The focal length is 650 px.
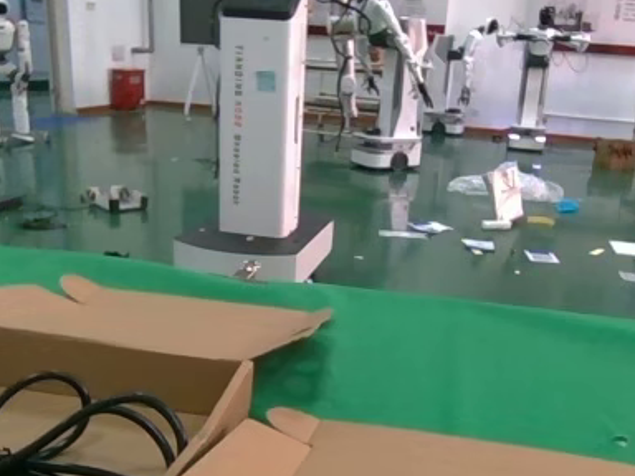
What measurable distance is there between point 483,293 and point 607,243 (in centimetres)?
131.2

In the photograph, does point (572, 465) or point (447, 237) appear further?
point (447, 237)

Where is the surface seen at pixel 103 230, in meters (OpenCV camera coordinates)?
(-1.212, -0.038, 3.768)

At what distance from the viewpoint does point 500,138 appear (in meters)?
6.701

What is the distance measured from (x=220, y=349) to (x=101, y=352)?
0.302 ft

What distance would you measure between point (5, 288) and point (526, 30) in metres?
6.592

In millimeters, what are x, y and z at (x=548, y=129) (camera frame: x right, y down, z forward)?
(2378, -1115, 6614)

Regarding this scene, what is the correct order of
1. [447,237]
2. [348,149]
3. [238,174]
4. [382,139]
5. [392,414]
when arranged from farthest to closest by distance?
[348,149], [382,139], [447,237], [238,174], [392,414]

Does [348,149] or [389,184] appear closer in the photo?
[389,184]

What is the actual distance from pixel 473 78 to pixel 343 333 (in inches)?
251.57

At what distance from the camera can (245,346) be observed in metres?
0.540

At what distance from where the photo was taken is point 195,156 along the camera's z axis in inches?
224.58

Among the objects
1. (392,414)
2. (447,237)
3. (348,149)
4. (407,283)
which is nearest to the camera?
(392,414)

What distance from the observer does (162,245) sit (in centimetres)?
359.0

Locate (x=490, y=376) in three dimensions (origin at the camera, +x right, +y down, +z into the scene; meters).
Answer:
(0.161, 0.128, 0.588)

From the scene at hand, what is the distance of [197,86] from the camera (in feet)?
24.030

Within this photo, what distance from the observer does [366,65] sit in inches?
208.53

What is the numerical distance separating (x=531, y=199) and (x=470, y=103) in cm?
214.5

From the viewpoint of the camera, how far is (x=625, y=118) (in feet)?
21.042

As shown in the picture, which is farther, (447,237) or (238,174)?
(447,237)

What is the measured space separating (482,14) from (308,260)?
4783mm

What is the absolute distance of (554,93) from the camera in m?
6.505

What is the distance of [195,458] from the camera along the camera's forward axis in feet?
1.222
